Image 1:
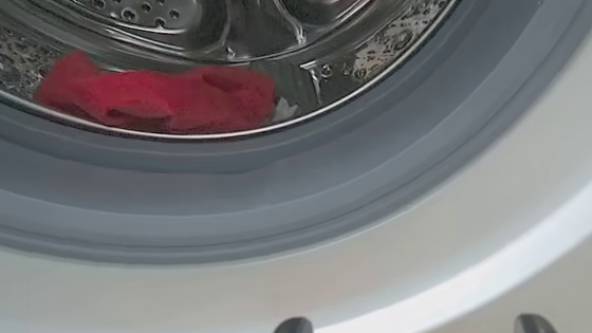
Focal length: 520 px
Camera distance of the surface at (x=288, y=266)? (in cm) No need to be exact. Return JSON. {"answer_cm": 24}
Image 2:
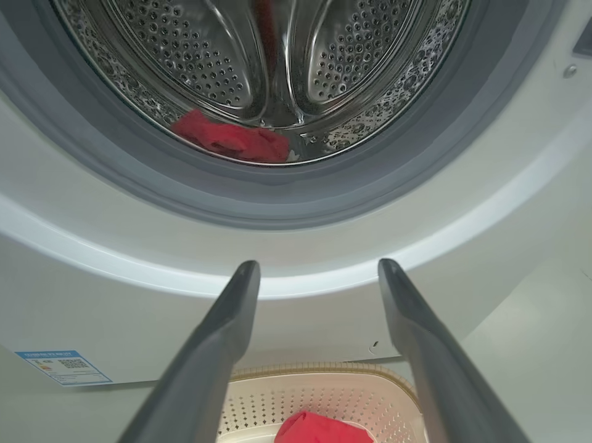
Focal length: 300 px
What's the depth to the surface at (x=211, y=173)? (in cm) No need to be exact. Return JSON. {"answer_cm": 24}
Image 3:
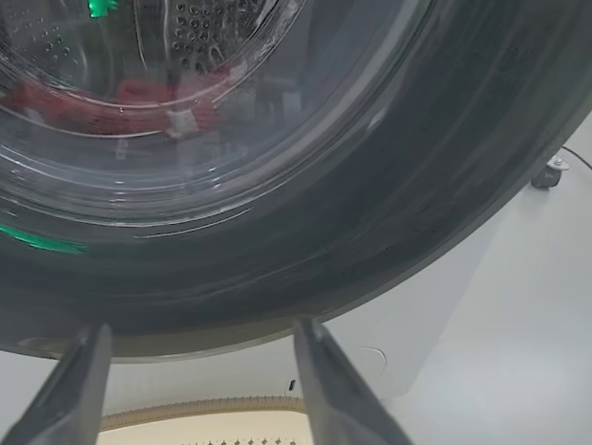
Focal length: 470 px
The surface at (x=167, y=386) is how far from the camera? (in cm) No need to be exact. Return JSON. {"answer_cm": 37}
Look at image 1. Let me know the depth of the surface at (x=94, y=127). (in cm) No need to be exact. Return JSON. {"answer_cm": 27}
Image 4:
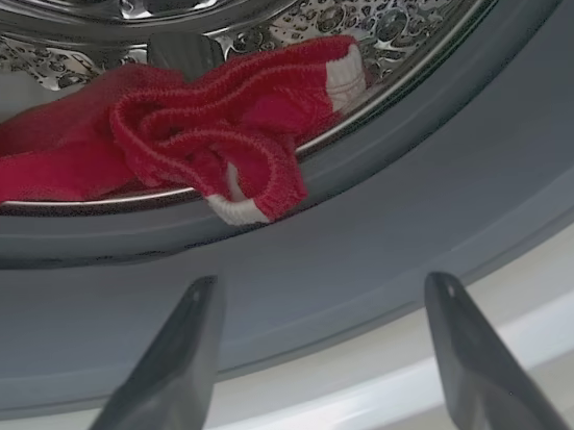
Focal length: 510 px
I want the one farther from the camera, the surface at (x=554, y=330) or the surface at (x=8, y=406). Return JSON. {"answer": "surface at (x=554, y=330)"}
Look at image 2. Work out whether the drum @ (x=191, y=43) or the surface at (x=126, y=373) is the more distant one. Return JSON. {"answer": "drum @ (x=191, y=43)"}
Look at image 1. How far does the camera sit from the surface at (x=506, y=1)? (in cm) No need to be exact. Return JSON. {"answer_cm": 19}
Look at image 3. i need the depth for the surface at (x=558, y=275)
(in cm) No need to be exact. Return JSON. {"answer_cm": 81}
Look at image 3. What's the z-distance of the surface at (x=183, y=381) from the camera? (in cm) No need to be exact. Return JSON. {"answer_cm": 38}
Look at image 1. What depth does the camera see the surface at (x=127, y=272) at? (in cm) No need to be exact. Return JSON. {"answer_cm": 23}
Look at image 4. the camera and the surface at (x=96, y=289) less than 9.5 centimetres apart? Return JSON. {"answer": false}
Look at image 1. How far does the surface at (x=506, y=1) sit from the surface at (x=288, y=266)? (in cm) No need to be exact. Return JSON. {"answer_cm": 15}
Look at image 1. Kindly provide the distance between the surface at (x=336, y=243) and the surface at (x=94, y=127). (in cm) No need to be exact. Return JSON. {"answer_cm": 13}
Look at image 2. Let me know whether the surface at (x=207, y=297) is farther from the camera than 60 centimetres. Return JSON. {"answer": false}
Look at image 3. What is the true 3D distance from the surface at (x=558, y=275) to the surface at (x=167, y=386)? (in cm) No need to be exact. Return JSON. {"answer_cm": 67}
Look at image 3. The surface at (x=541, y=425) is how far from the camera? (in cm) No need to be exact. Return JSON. {"answer_cm": 57}
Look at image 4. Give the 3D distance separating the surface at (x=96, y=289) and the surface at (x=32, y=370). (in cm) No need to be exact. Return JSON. {"answer_cm": 3}
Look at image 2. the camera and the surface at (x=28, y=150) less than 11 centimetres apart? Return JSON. {"answer": false}
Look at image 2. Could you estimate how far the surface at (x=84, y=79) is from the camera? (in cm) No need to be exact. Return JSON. {"answer_cm": 20}
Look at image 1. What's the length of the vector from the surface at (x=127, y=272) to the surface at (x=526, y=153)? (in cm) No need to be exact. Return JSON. {"answer_cm": 18}
